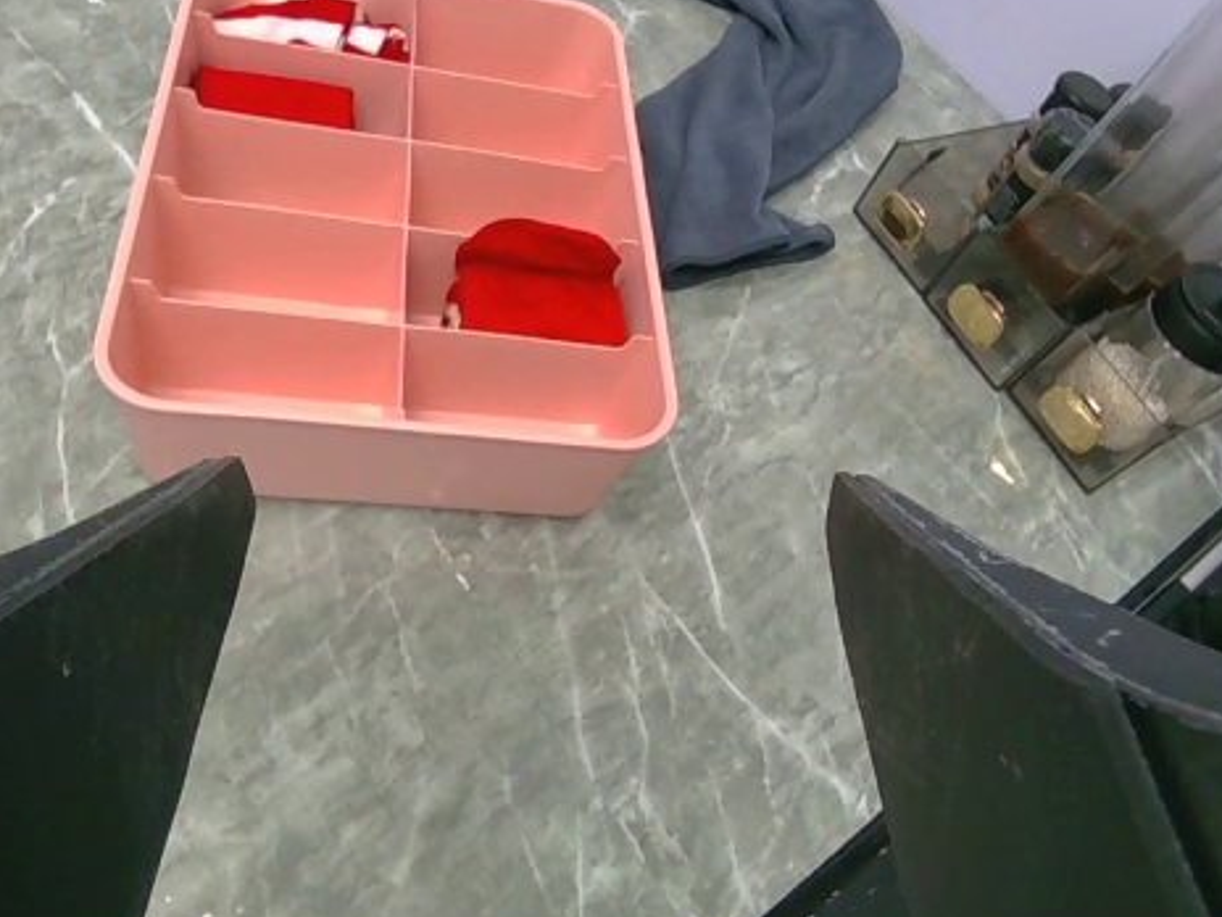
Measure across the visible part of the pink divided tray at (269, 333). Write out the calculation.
Real size ~ 23.4 cm
Edge pixels: (134, 195), (656, 285)
Size in the image = sqrt((656 - 134)**2 + (285 - 195)**2) = 530 px
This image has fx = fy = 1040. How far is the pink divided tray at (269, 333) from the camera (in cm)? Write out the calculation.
Depth = focal length * real size / size in the image = 1040 * 23.4 / 530 = 45.9 cm
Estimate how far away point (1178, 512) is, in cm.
61.7
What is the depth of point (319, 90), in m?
0.546
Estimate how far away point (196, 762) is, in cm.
39.1
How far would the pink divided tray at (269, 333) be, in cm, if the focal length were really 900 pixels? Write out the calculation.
Depth = focal length * real size / size in the image = 900 * 23.4 / 530 = 39.7 cm
